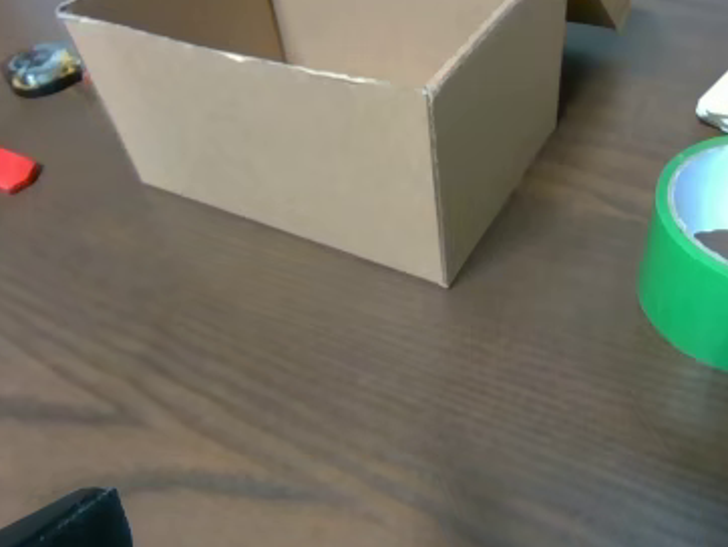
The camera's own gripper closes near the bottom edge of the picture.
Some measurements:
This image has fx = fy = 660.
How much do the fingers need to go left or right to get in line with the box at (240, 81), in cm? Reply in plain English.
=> Roughly 7.4 centimetres to the left for the box.
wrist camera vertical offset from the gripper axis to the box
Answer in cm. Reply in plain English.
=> About 4.4 centimetres up.
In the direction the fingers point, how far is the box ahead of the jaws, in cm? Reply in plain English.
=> 18.6 centimetres.
